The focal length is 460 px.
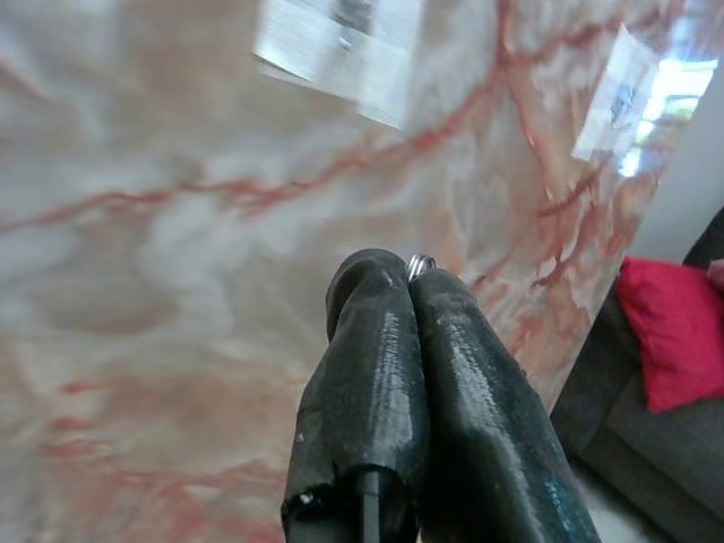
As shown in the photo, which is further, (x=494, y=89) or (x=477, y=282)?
(x=477, y=282)

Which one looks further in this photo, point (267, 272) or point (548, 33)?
point (548, 33)

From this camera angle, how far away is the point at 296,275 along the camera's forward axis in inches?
11.48

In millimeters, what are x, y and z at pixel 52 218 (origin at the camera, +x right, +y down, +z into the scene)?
(-133, -18, 198)

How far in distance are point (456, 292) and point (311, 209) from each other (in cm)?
20.5

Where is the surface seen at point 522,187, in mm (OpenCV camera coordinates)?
(147, -66, 402)

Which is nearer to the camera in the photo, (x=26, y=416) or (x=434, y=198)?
(x=26, y=416)

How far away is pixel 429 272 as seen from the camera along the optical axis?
3.54 inches

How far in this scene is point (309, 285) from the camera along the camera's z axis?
11.87 inches

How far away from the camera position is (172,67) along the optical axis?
0.20 metres

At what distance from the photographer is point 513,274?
18.34 inches

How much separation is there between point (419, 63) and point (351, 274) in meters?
0.22

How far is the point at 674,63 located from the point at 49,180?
564 millimetres

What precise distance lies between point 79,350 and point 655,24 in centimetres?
52.3

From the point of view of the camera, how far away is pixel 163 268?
0.24 meters

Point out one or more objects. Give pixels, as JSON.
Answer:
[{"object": "small silver ring", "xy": [419, 266]}]

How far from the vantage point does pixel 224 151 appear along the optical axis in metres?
0.23

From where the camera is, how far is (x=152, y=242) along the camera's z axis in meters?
0.23
